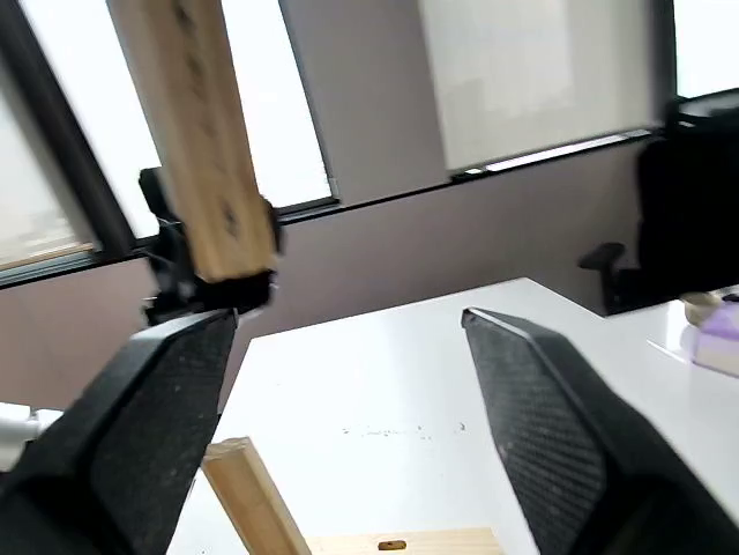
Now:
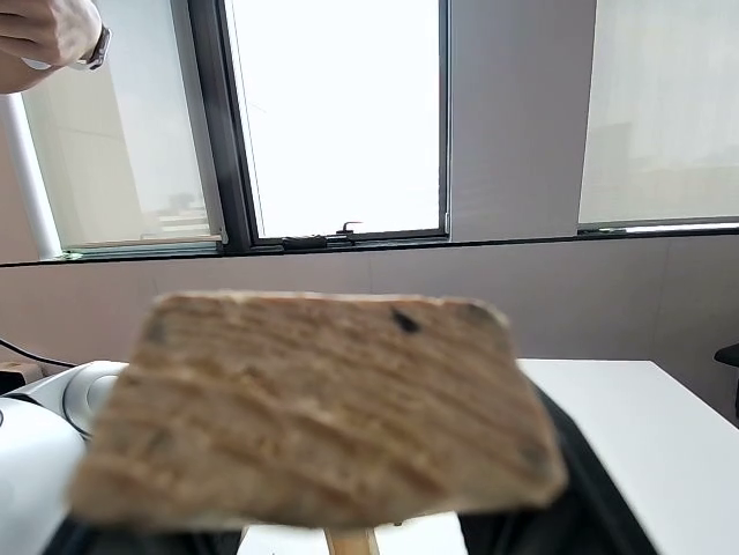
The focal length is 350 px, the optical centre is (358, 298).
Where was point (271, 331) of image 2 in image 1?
moved
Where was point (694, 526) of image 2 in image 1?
hidden
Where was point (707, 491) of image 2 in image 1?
hidden
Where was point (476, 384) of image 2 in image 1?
moved
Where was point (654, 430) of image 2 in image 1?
hidden
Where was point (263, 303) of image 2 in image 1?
moved
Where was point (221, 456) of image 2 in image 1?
out of view
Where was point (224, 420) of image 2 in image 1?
out of view
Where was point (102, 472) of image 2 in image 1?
on the gripper
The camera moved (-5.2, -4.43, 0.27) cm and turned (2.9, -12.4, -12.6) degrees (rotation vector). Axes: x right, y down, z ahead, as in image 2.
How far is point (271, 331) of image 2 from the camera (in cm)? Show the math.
In image 1: it moved, so can't triangulate
Depth ≈ 6.5 cm
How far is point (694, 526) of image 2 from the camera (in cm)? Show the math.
In image 1: hidden, so can't triangulate
Depth ≈ 44.5 cm
